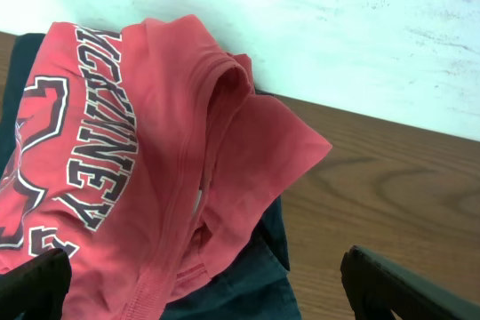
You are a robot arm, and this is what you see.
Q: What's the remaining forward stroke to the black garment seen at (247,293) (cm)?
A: 7.7
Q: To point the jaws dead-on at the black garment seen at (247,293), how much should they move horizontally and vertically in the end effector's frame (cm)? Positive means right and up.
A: 3.0, -10.9
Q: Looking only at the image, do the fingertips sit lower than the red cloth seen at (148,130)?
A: yes
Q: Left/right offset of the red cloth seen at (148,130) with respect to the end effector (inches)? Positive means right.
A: -1.8
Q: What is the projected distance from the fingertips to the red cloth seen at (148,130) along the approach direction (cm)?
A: 14.4
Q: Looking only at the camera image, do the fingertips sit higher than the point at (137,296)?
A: yes
